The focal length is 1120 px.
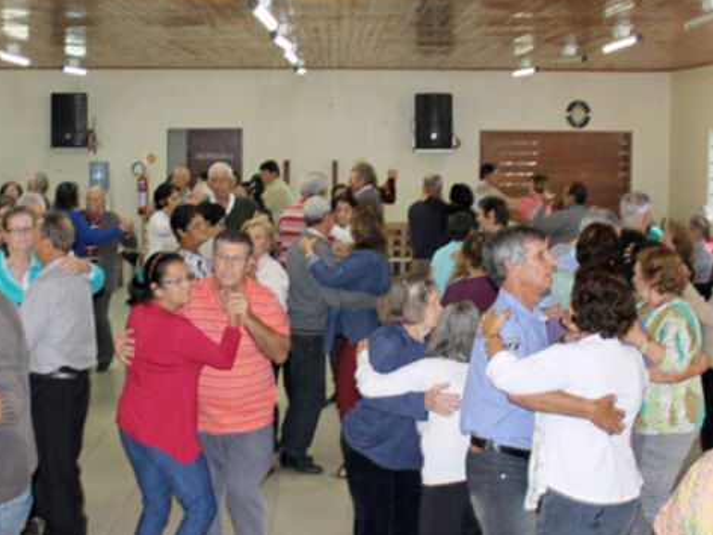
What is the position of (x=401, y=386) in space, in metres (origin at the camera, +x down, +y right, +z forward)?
(0.42, 0.15, 4.06)

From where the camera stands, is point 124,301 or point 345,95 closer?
point 124,301

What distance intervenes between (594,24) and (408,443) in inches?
254

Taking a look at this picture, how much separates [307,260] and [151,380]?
2103mm

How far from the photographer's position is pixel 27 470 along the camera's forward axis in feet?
10.9

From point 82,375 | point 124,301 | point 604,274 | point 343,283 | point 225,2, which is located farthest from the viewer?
point 124,301

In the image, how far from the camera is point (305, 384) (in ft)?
22.2

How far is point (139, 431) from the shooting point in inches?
177

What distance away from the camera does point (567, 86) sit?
55.3ft

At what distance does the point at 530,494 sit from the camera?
3702mm

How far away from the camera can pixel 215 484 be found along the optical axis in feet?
16.2

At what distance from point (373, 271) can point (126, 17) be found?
4.10m

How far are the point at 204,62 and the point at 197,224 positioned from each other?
30.8ft

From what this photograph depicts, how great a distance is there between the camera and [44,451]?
535 centimetres

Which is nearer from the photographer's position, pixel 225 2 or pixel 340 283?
pixel 340 283

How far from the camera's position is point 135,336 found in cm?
448

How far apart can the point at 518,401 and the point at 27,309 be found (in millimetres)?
2472

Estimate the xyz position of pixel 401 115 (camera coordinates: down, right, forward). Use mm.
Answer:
(-2265, 653, 16695)

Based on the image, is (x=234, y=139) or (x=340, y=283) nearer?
(x=340, y=283)

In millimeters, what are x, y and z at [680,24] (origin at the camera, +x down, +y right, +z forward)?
(-2067, 2739, 9708)

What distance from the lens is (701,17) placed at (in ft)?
28.5

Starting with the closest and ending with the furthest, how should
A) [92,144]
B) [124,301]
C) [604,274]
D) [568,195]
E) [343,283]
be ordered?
1. [604,274]
2. [343,283]
3. [568,195]
4. [124,301]
5. [92,144]

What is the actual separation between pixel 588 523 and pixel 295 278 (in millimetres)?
3109
